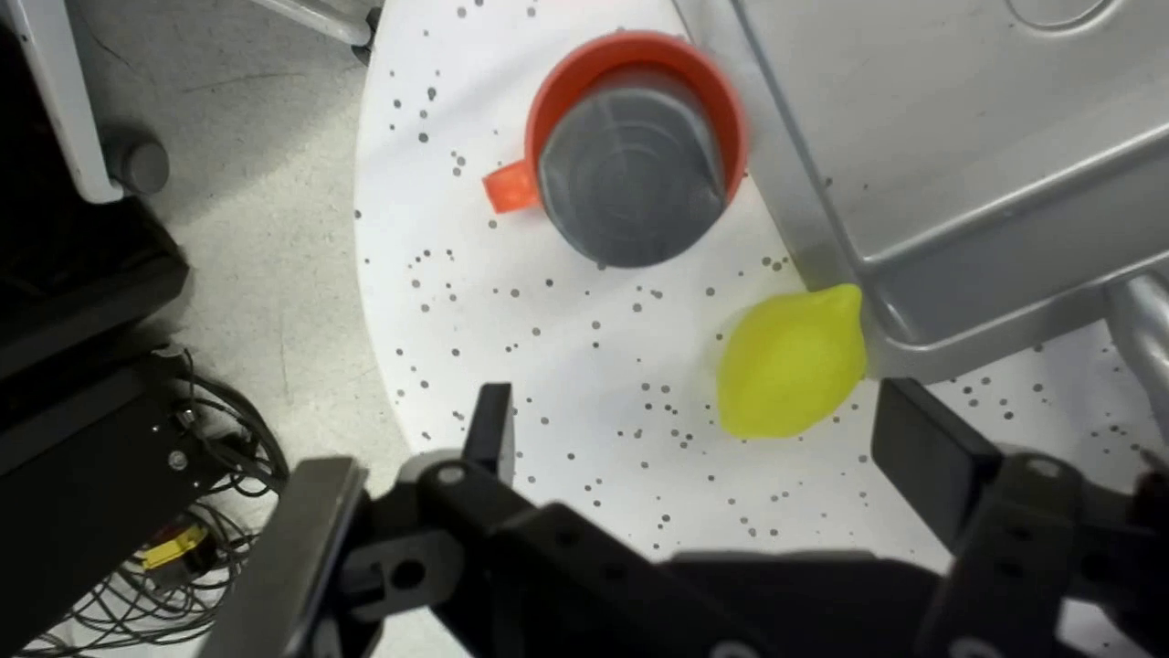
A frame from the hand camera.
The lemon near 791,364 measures 45 millimetres across.
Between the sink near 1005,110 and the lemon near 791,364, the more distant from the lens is the sink.
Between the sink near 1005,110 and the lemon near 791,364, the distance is 140 millimetres.
